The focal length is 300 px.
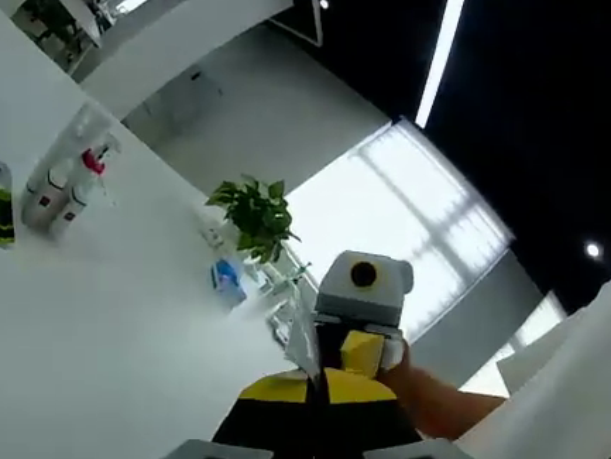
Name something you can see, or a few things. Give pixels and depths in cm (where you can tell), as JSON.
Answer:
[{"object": "white table", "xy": [61, 341]}, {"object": "potted plant", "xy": [256, 213], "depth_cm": 111.9}, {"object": "clear packet", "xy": [304, 348]}, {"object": "blue box", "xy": [227, 281], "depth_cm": 83.6}]

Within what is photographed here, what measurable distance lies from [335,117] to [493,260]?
6.761 ft

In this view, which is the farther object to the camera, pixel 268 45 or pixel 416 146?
pixel 268 45

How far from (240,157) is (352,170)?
42.13 inches

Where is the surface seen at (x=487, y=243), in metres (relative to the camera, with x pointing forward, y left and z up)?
(2.412, -1.694, -0.128)

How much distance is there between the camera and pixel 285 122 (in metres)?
2.841

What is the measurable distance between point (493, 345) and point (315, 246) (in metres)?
1.889

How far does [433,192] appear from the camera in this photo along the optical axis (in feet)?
8.445

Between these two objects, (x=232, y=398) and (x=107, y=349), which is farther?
(x=232, y=398)

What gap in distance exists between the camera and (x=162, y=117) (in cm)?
296.6

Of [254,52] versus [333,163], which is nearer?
[333,163]

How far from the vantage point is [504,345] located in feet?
7.070

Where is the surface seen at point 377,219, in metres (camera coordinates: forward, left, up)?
(2.567, -0.630, 0.087)

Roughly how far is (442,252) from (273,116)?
6.848 ft

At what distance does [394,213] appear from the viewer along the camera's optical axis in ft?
8.417

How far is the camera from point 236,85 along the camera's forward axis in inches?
118.26

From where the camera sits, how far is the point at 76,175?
31.1 cm

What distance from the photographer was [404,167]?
266.1 centimetres
